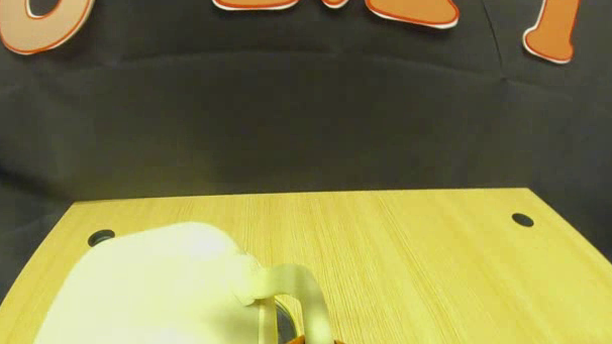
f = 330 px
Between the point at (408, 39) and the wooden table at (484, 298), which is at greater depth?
the point at (408, 39)
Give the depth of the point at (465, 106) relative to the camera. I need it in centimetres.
about 51.3 centimetres
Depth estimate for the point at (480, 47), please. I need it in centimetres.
about 44.6 centimetres
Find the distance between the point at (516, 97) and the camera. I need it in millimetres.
about 494 millimetres
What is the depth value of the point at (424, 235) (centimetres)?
about 52.0 centimetres
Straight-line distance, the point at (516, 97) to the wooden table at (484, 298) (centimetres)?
about 41.1 centimetres
